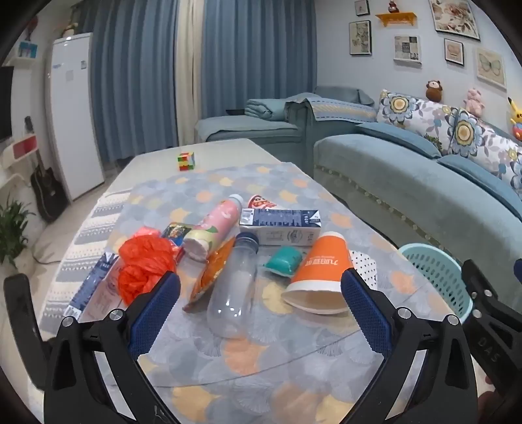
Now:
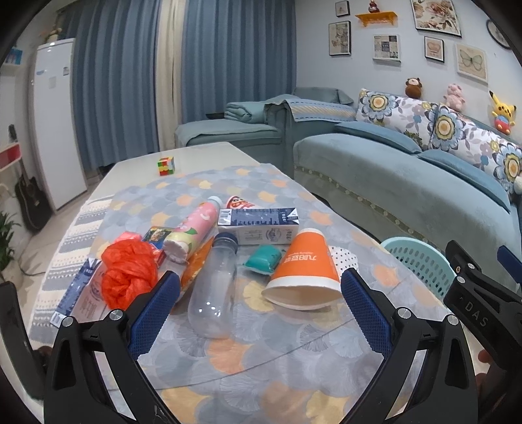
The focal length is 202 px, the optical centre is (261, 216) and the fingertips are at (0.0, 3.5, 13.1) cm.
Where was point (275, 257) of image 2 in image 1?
[296, 259]
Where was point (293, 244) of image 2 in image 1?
[314, 247]
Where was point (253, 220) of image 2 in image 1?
[276, 221]
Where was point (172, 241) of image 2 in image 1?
[192, 239]
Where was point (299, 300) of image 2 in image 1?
[317, 304]
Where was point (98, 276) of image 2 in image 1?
[115, 271]
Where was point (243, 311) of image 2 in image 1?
[261, 312]
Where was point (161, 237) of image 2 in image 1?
[180, 234]
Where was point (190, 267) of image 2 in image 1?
[210, 266]
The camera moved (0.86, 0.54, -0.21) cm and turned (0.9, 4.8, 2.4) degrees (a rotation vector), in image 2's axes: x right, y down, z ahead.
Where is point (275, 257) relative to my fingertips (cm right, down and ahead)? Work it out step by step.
Same point in image 1: (296, 259)
Lens distortion: small
Without the rotation = (296, 259) rotated by (-0.9, -4.8, -2.4) degrees = (281, 261)
Disparity in x = 281 - 275 = 6 px, too small to triangulate
Depth by eye ~ 28.9 cm
Right of the camera = (x - centre x) * depth / focal length = (275 - 261) * 28.9 / 202 = 2.0 cm
Down from the camera = (y - centre y) * depth / focal length = (257 - 216) * 28.9 / 202 = 5.9 cm
Offset = (right, down, depth) - fingertips = (2.0, 5.9, 28.9) - (0.0, 3.5, 13.1) = (2.0, 2.4, 15.8) cm
Between the fingers? no
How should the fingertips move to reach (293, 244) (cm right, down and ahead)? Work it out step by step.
Same point in image 1: (314, 247)
Lens distortion: small
Without the rotation = (314, 247) rotated by (-0.9, -4.8, -2.4) degrees = (298, 248)
Disparity in x = 298 - 293 = 5 px, too small to triangulate
Depth by eye ~ 29.2 cm
Right of the camera ~ 4.7 cm
Down from the camera ~ 4.2 cm
Offset = (right, down, depth) - fingertips = (4.7, 4.2, 29.2) - (0.0, 3.5, 13.1) = (4.7, 0.7, 16.1) cm
Between the fingers? no
